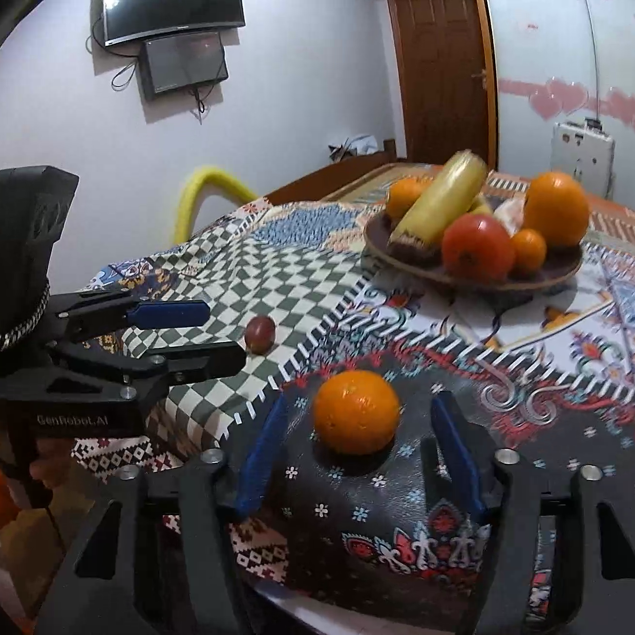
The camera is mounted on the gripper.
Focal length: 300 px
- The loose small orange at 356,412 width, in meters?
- Close to 0.036 meters.
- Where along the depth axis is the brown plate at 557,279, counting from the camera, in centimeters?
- Roughly 16.6 centimeters.
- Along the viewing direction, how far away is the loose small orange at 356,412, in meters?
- About 0.111 meters.
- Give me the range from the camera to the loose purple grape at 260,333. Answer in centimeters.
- It's about 18.4 centimeters away.
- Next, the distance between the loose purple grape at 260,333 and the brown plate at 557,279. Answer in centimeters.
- Somewhere around 19.7 centimeters.
